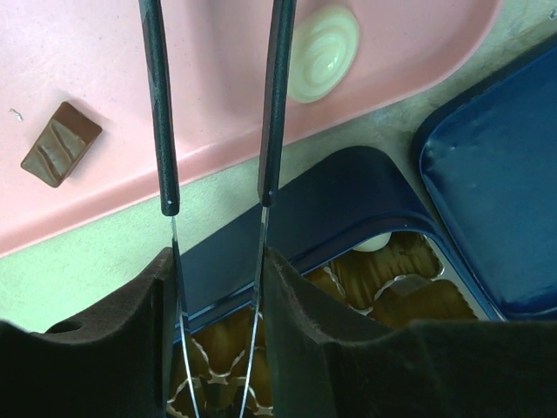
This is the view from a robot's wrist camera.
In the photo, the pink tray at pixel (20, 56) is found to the left of the gripper.
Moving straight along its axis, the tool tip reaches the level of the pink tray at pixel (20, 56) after 67 millimeters.
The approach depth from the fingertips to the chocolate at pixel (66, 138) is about 46 millimeters.
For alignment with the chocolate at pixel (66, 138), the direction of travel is left.
